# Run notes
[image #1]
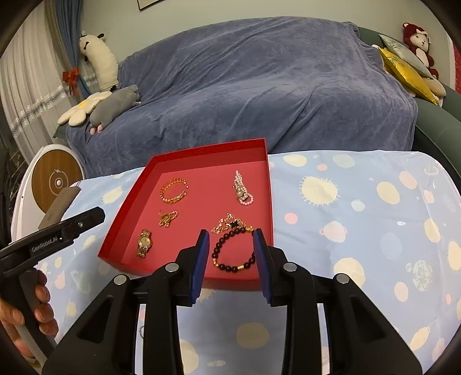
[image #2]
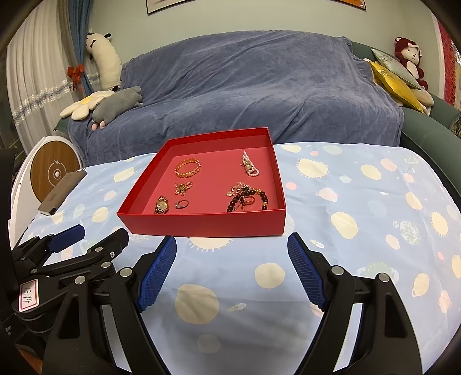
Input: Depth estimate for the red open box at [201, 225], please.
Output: Roughly 218 mm
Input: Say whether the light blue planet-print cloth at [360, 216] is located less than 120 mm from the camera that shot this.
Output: No
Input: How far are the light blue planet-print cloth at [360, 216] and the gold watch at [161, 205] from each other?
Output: Roughly 323 mm
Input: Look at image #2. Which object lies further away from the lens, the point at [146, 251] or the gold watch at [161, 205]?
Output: The gold watch at [161, 205]
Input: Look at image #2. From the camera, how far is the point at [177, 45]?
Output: Roughly 1087 mm
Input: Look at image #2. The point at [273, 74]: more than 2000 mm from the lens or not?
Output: No
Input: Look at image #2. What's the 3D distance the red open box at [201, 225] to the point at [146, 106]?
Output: Roughly 1173 mm
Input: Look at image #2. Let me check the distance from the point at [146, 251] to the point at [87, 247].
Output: Roughly 143 mm
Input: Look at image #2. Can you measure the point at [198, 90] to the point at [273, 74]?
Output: Roughly 509 mm
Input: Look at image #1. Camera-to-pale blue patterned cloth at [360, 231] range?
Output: Roughly 193 mm
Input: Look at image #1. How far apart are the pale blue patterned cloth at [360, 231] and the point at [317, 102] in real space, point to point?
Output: Roughly 633 mm
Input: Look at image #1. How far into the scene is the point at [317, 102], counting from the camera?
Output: Roughly 628 mm
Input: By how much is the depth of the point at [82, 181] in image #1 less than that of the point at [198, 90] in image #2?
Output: 561 mm
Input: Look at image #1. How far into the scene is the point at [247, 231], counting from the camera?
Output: Roughly 234 mm
